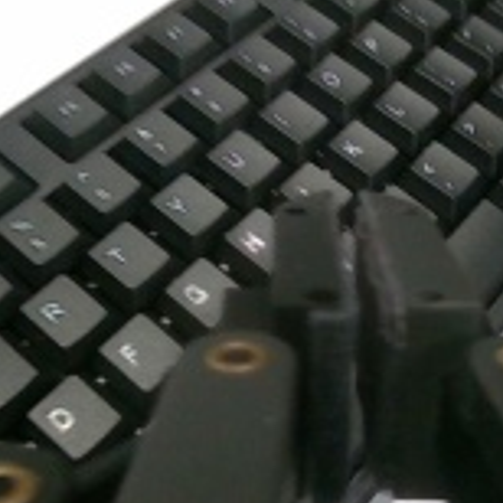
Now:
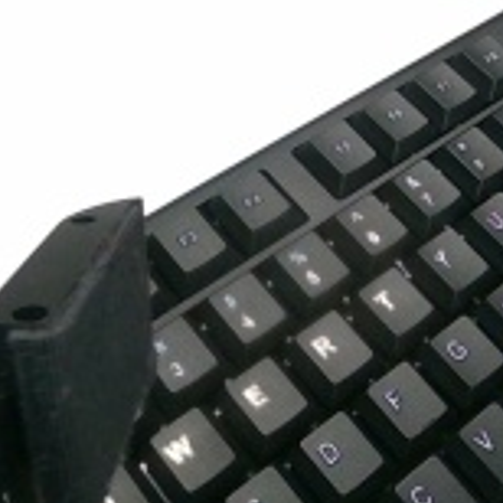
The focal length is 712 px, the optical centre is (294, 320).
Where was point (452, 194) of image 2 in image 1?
[187, 140]
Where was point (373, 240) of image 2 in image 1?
[104, 197]
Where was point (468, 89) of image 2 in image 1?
[203, 35]
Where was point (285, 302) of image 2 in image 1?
[11, 273]
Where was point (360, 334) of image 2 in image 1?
[92, 294]
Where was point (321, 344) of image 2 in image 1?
[50, 311]
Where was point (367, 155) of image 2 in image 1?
[97, 114]
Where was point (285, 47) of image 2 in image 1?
[31, 22]
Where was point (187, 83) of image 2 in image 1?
out of view
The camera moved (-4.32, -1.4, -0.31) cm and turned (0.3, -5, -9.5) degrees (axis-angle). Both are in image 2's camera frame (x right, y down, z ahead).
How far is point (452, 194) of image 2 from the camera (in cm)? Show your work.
Same point in image 1: (187, 140)
Lens distortion: small
Without the rotation = (187, 140) rotated by (-0.3, 5, 9.5) degrees = (280, 135)
Disparity in x = 280 - 452 = -172 px
Pixels from centre = 280 - 294 = -14 px
Depth = (focal length * move right - pixels from centre * move ahead) / disparity = (712 * (-4.32) - (-14) * (-0.31)) / (-172) = (-3075.84 - 4.34) / (-172) = -3080.18 / (-172) = 17.9 cm
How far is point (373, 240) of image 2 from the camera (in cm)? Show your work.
Same point in image 1: (104, 197)
Lens distortion: small
Without the rotation = (104, 197) rotated by (-0.3, 5, 9.5) degrees = (191, 179)
Disparity in x = 191 - 373 = -182 px
Pixels from centre = 191 - 294 = -103 px
Depth = (focal length * move right - pixels from centre * move ahead) / disparity = (712 * (-4.32) - (-103) * (-0.31)) / (-182) = (-3075.84 - 31.93) / (-182) = -3107.77 / (-182) = 17.1 cm
